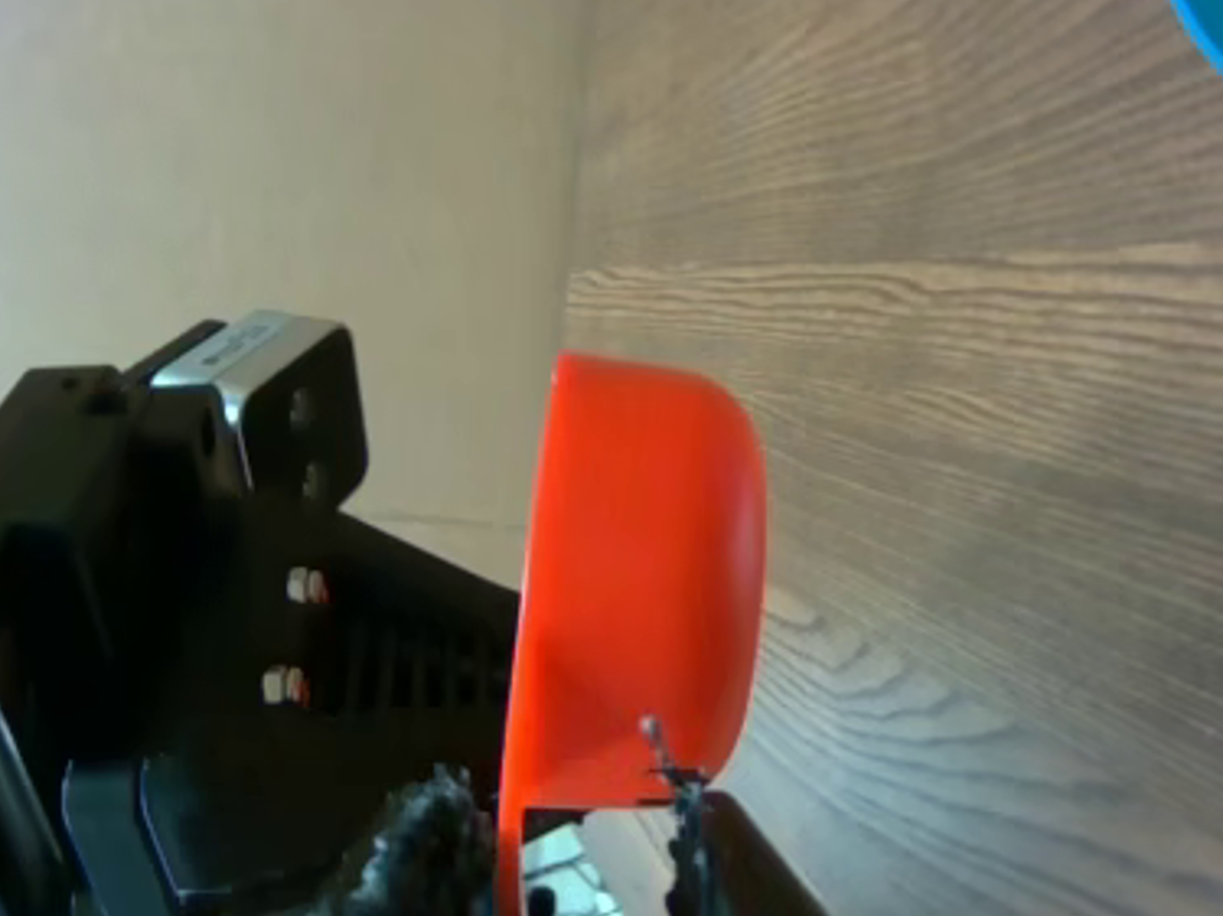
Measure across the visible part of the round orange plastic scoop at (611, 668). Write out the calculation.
Physical size ≈ 2.6 cm
Edge pixels: (517, 657), (747, 686)
Apparent size = √((747 - 517)² + (686 - 657)²) = 232 px
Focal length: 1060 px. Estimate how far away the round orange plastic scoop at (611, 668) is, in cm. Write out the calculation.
Depth = focal length × physical size / apparent size = 1060 × 2.6 / 232 = 11.9 cm
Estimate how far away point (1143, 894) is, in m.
0.31
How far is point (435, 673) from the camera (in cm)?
15.9
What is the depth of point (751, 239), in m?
0.57
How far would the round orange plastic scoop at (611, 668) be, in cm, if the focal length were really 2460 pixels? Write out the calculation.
Depth = focal length × physical size / apparent size = 2460 × 2.6 / 232 = 27.6 cm
